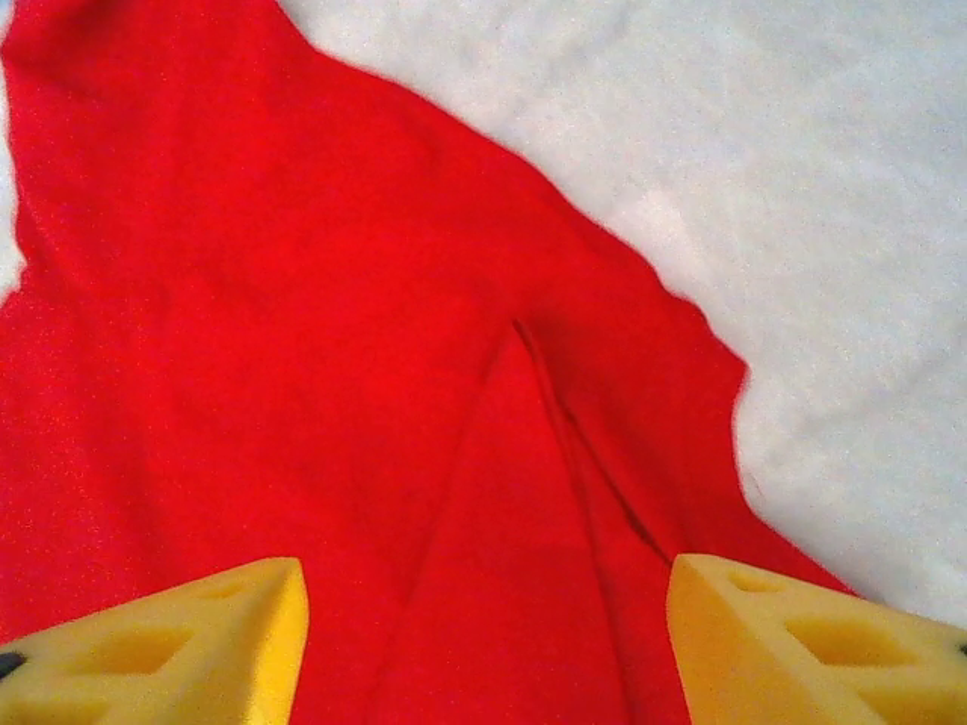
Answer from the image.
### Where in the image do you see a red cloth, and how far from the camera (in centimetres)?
(454, 453), 23.6 centimeters

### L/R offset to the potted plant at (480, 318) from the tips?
No potted plant visible.

